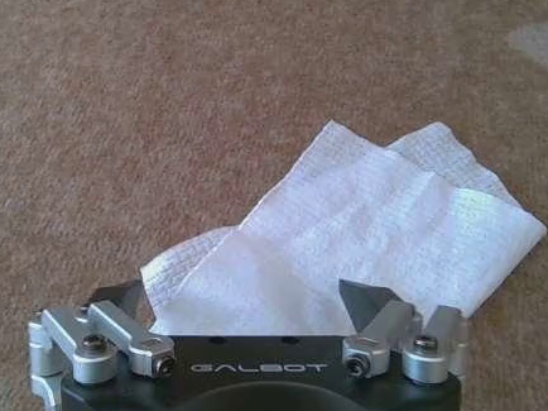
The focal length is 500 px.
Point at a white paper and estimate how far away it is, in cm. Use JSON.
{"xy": [363, 233], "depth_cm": 23.9}
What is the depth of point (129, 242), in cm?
24.9
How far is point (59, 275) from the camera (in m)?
0.241
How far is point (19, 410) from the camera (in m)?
0.211
